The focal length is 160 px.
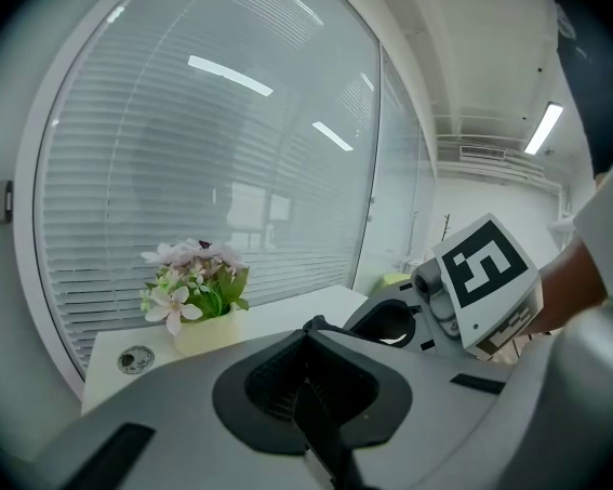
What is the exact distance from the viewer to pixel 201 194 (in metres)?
0.307

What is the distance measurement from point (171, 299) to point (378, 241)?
3.423 feet

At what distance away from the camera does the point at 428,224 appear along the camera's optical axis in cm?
282.0

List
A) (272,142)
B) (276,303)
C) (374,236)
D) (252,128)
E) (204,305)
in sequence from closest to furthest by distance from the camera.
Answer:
1. (204,305)
2. (252,128)
3. (272,142)
4. (276,303)
5. (374,236)

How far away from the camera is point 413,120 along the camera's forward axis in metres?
1.247

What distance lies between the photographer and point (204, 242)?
0.262 metres

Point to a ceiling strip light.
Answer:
(543, 128)

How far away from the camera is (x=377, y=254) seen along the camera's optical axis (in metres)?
1.034

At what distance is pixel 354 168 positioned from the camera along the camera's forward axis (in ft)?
2.166

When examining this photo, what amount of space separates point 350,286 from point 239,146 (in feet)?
2.583

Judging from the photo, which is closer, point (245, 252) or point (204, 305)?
point (204, 305)

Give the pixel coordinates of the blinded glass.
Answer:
(230,188)

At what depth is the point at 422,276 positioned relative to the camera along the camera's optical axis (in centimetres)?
12.7

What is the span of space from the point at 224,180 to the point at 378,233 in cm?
89.5

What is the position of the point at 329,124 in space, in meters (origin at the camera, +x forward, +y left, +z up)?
(0.510, -0.082, 0.431)

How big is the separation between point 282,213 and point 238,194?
0.462 ft

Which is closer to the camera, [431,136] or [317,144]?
[317,144]

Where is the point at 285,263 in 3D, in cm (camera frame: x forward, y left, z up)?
(51.0, 6.5, -5.8)

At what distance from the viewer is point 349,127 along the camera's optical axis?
1.931 feet

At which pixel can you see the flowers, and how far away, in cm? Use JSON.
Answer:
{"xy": [191, 286], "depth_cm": 20.2}
